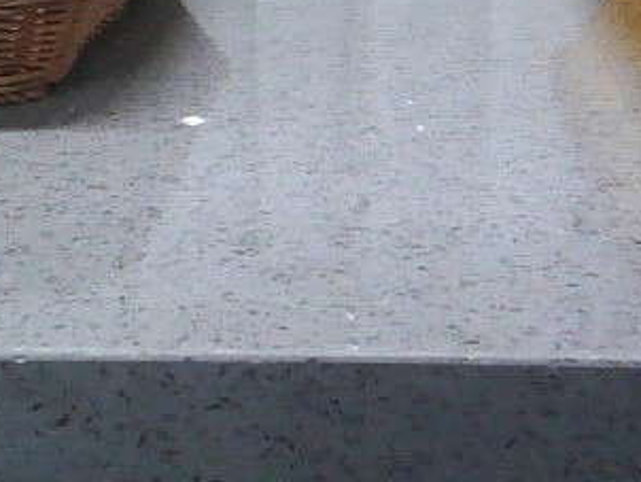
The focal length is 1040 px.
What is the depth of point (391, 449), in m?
0.26
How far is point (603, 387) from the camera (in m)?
0.25
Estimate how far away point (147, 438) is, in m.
0.26
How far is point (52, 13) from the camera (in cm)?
38.5
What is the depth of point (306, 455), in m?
0.26
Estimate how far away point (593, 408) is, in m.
0.25
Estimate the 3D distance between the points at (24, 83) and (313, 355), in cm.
21.2
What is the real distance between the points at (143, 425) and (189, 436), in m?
0.01
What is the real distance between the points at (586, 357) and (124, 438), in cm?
11.6
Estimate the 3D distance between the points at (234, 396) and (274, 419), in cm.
1.2
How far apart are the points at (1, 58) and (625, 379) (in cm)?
26.2
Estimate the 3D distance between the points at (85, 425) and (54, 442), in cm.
1.0
